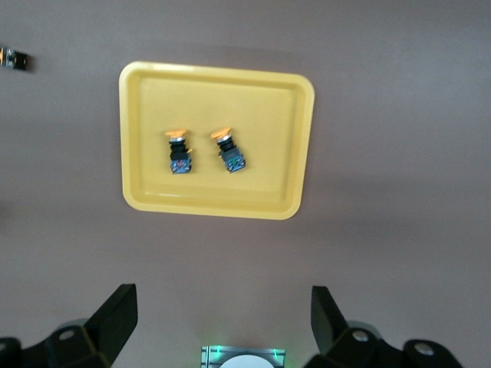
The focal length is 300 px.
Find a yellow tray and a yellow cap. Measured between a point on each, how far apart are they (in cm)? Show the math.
Yellow tray: at (266, 106), depth ≈ 54.3 cm
Yellow cap: at (220, 133), depth ≈ 53.0 cm
Difference in the image plane ≈ 9.7 cm
Depth difference = 54.3 - 53.0 = 1.3 cm
Total distance = √(difference in the image plane² + depth difference²) = √(9.7² + 1.3²) = 9.8 cm
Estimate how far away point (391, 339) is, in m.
0.687
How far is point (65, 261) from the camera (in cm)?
62.1
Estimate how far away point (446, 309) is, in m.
0.666
